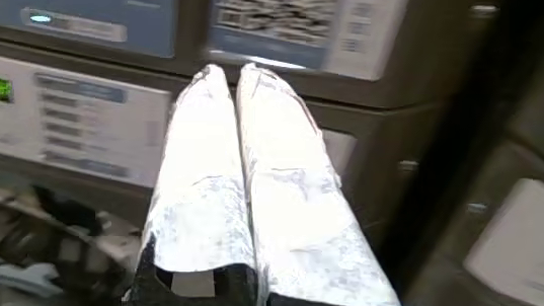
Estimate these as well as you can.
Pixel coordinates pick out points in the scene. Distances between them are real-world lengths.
distance from the spot at pixel <324, 59> to the spot at pixel <531, 287> is roughly 8.8 inches
The depth of the spot at pixel <531, 287> is 19.1 inches.
Comparing the spot at pixel <26, 223> with the spot at pixel <119, 0>, the nearer to the camera is the spot at pixel <119, 0>.
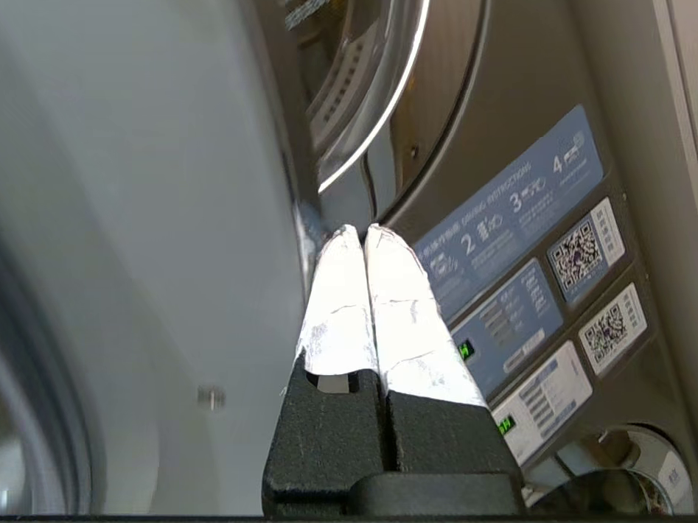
distance from the spot at pixel <693, 324> to the spot at pixel <475, 51> is roughly 21.8 inches
The depth of the spot at pixel <323, 62> is 15.9 inches.
Comparing the spot at pixel <475, 51> with the spot at pixel <666, 74>, the nearer to the camera is the spot at pixel <475, 51>.
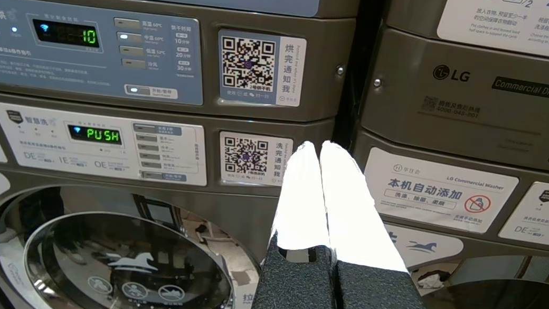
distance from the spot at pixel <329, 16> to the spot at pixel <120, 289> is roughly 27.0 inches
The depth of the spot at pixel <120, 289> is 29.0 inches.
Comparing the spot at pixel <92, 202> with the spot at pixel <544, 73>, the nearer to the camera is the spot at pixel <544, 73>.
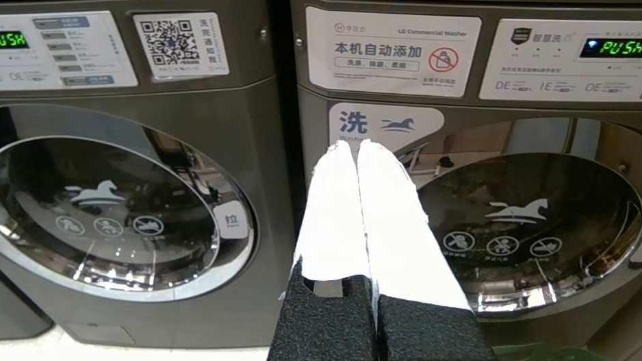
distance from the spot at pixel <445, 53> to the spot at pixel <150, 265> is roughly 28.8 inches
The depth of the spot at pixel <243, 359> is 48.7 inches.
Comparing the spot at pixel <575, 306> with the spot at pixel <133, 355>, the nearer to the camera is the spot at pixel <575, 306>.
